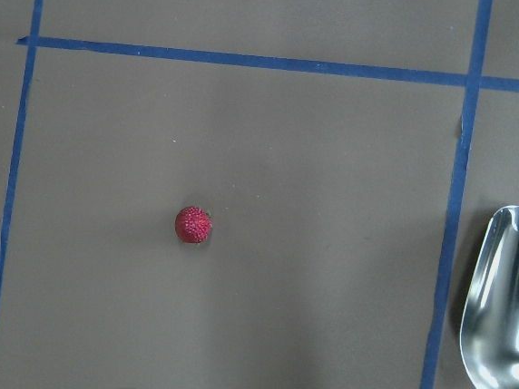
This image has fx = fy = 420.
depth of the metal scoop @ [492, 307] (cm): 32
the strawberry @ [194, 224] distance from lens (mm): 352
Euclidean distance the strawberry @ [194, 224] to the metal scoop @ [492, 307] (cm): 24
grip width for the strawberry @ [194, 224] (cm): 3
